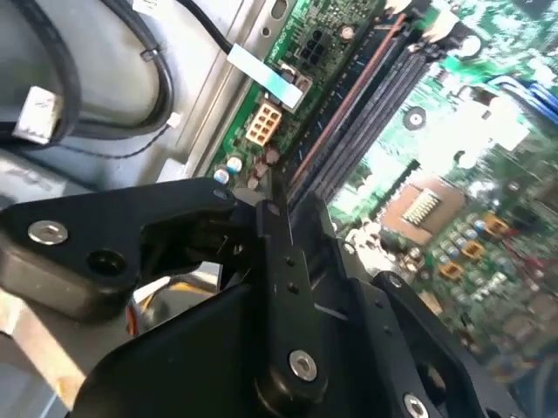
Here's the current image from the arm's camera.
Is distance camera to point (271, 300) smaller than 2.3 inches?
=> no
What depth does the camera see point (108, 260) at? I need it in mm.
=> 69 millimetres
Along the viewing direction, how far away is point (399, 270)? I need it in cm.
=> 21.7 centimetres
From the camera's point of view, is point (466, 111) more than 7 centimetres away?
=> yes
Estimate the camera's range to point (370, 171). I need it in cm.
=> 19.0 centimetres
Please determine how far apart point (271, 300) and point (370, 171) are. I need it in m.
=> 0.132 metres
